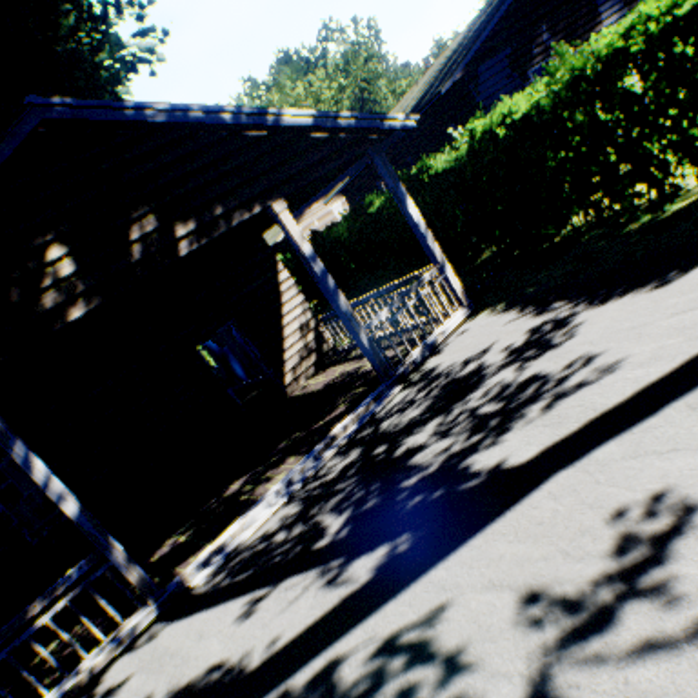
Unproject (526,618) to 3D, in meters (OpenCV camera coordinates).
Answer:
(1.20, 1.83, 3.69)

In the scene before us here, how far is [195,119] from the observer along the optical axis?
851cm

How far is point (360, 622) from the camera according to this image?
4.76 metres

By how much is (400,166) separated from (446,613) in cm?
2649

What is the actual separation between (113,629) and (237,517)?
2166 millimetres

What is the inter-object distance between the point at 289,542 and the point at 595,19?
21.3m

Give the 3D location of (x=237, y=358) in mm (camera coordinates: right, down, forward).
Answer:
(-3658, 431, 19816)

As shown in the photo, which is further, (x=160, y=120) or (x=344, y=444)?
(x=344, y=444)

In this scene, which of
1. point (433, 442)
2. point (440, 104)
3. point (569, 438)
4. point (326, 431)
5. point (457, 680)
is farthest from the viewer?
point (440, 104)

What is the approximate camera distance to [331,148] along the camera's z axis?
10.4 meters

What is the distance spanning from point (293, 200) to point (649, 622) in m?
9.56

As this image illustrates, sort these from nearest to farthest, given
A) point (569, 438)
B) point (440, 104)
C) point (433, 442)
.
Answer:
point (569, 438), point (433, 442), point (440, 104)

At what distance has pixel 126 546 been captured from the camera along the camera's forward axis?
11.1 metres

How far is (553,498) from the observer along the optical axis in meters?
4.68

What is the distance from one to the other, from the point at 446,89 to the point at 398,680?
18.6 m

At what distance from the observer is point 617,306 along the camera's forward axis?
296 inches

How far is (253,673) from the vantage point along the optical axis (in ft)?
16.6

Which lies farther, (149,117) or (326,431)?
(326,431)

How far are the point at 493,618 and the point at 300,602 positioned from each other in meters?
2.41

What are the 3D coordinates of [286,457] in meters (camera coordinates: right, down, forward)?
(-1.06, 1.90, 10.01)

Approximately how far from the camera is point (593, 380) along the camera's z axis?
240 inches

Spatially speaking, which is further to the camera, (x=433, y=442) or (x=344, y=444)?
(x=344, y=444)

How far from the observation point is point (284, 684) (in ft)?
15.2
